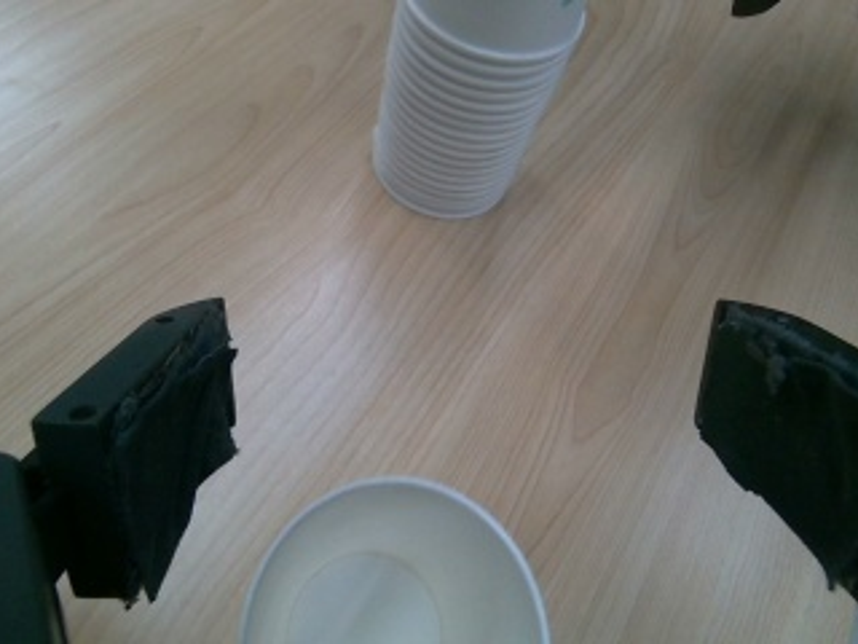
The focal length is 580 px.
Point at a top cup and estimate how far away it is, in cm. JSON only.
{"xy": [516, 33], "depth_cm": 20.1}
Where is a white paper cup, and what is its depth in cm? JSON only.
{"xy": [392, 570], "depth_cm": 21.0}
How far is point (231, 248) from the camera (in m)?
0.262
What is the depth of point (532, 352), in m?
0.262
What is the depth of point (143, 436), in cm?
6.9
